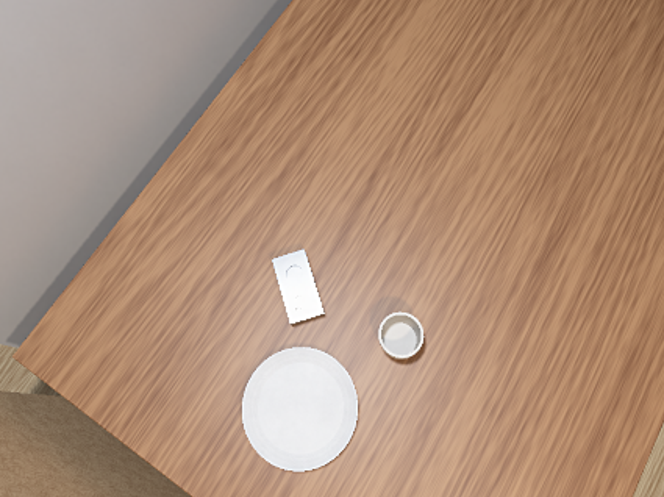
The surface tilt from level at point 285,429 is 0°.
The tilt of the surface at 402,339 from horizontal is 0°.
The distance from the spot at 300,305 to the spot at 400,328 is 20.4 centimeters.
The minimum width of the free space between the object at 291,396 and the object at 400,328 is 8.1 centimeters.
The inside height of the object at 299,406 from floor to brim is 1.5 centimeters.
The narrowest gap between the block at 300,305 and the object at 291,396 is 4.4 centimeters.
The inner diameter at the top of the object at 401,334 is 7.5 centimeters.
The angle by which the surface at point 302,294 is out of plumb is 89°.
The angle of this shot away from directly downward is 17°.
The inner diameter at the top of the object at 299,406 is 21.5 centimeters.
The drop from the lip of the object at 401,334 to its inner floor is 6.2 centimeters.
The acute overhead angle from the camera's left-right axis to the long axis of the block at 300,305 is 72°.
